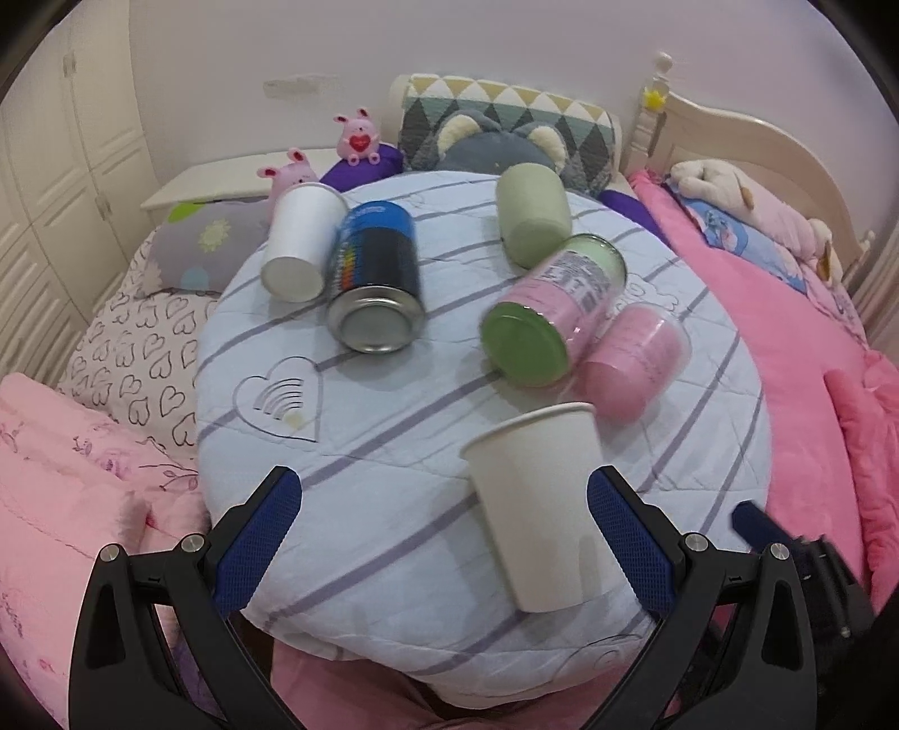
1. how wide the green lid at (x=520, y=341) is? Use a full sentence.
The green lid at (x=520, y=341) is roughly 5.9 centimetres across.
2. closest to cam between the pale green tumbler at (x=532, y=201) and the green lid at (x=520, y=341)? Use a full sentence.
Comparing the pale green tumbler at (x=532, y=201) with the green lid at (x=520, y=341), the nearer to the camera is the green lid.
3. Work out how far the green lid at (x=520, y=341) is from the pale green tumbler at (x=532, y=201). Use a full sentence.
The Euclidean distance from the green lid at (x=520, y=341) to the pale green tumbler at (x=532, y=201) measures 16.2 centimetres.
